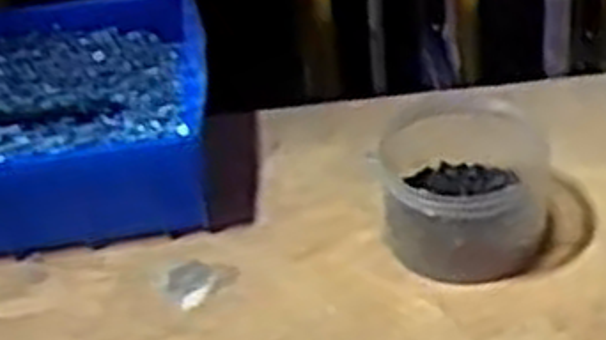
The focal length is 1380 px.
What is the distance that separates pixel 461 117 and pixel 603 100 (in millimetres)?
158

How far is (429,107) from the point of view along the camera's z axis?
101.7cm

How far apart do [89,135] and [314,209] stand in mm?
173

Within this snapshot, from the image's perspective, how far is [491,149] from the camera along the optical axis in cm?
100.9

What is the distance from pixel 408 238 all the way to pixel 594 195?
0.515ft

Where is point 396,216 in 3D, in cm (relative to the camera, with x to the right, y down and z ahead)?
(6.4, 3.2, 95.0)

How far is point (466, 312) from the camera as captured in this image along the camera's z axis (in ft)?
3.038

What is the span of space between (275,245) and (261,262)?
0.017 metres

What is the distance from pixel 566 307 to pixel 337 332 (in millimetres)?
153

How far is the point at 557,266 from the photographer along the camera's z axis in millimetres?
951

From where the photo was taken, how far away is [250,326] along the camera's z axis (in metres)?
0.928

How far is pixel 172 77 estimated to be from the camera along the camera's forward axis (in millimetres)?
1032

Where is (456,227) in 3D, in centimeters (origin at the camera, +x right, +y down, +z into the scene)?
(10.4, 3.9, 93.3)

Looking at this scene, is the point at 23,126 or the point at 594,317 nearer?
the point at 594,317

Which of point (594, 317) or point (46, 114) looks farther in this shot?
point (46, 114)

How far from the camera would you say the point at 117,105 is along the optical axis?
1.032 m

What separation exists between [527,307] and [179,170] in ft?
0.847

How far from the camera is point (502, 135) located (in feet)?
3.280

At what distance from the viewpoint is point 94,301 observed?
0.953 metres

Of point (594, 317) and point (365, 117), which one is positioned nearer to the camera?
point (594, 317)

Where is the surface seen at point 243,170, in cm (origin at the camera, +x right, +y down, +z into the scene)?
(-4.3, 0.1, 101.6)
